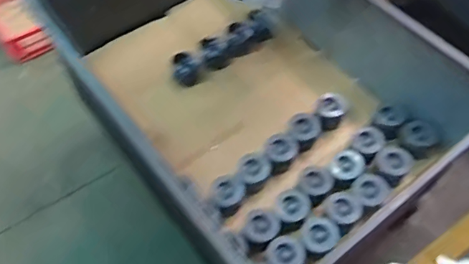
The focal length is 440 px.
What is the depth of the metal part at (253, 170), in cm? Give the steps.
Opposite edges: (238, 169), (271, 169)
Real size ≈ 9.3 cm
Size in the image = 271 - 238 = 33 px
Distance from the camera = focal length · real size / size in the image = 440 · 9.3 / 33 = 124.0 cm
